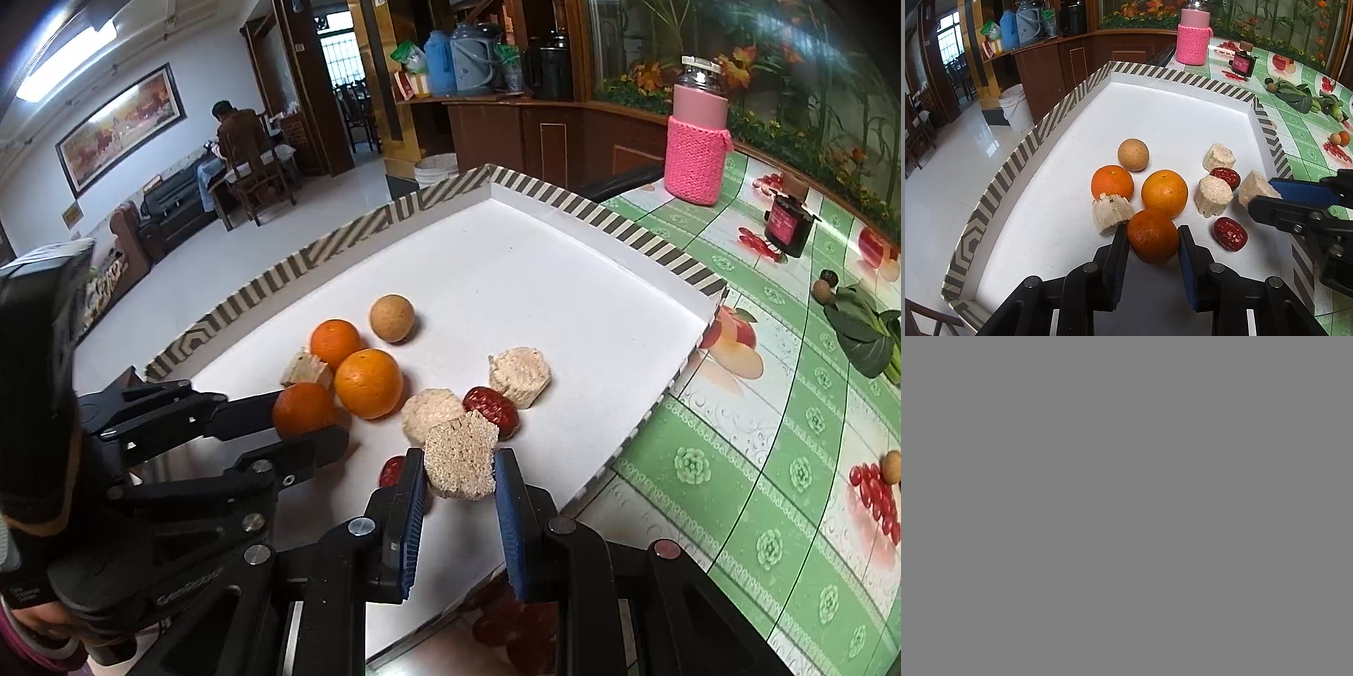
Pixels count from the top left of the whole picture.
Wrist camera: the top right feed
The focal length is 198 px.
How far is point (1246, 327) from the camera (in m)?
0.044
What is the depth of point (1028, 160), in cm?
13.8
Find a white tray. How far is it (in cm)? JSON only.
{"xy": [1180, 110], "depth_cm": 24.0}
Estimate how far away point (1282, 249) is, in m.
0.126
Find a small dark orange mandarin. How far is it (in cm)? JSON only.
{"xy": [1151, 244], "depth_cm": 9.8}
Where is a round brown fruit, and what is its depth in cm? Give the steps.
Position in the image: (1133, 154)
Edge pixels: (1133, 138), (1133, 171)
Size in pixels = 171 - 138 = 33 px
Real size ~ 2.7 cm
Distance = focal length * real size / size in pixels = 198 * 2.7 / 33 = 16.2 cm
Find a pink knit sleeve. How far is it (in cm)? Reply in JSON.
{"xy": [1194, 39], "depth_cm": 35.4}
